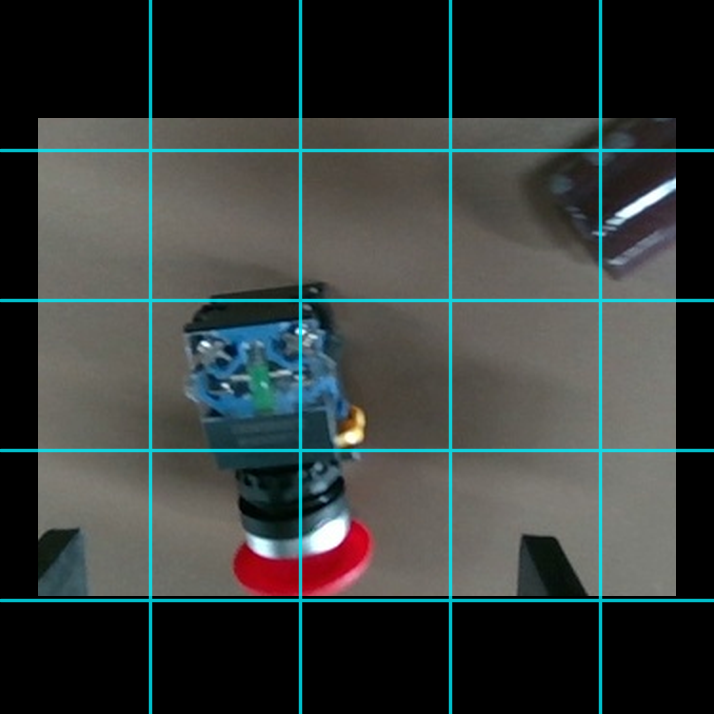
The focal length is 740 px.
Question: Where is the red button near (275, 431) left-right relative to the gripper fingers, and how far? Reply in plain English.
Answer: The left-right offset of the red button near (275, 431) with respect to the end effector is 0.009 meters to the left.

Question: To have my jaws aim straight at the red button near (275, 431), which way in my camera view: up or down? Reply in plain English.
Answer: In the wrist camera image, pointing straight at the red button near (275, 431) requires the gripper to move up.

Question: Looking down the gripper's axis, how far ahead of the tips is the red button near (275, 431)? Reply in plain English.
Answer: In the pointing direction, the distance still to close between the jaws and the red button near (275, 431) is 0.023 meters.

